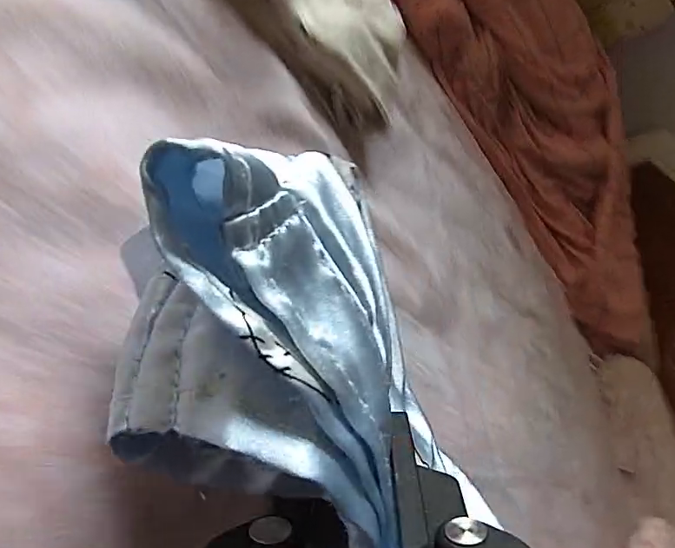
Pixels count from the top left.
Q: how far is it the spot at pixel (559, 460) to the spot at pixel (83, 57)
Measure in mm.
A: 506 mm
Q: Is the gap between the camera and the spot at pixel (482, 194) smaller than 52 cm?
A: no
